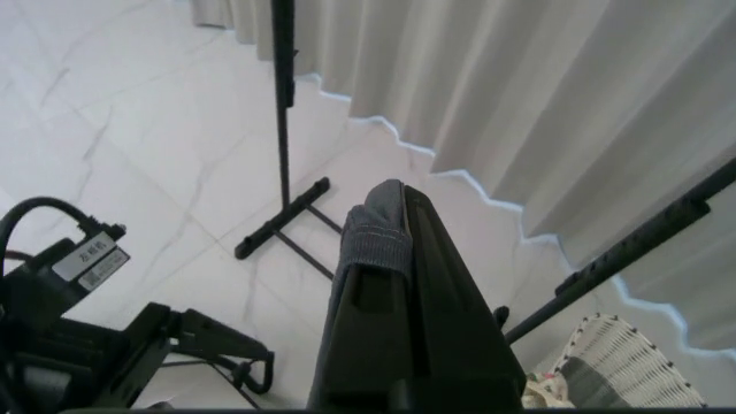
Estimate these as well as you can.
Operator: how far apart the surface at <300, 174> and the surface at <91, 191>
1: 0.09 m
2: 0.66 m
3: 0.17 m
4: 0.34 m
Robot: 2
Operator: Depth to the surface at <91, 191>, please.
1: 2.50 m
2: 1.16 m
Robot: 2
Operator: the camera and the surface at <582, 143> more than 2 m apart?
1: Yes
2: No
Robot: 2
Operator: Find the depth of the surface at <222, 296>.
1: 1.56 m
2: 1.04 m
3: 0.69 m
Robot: 2
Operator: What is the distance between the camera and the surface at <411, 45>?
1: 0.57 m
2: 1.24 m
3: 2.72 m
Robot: 2
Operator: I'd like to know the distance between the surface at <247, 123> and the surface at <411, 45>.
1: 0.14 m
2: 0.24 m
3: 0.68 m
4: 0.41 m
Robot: 3
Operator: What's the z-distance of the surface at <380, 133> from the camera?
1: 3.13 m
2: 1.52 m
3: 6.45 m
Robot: 2
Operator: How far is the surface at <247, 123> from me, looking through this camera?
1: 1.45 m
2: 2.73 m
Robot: 1
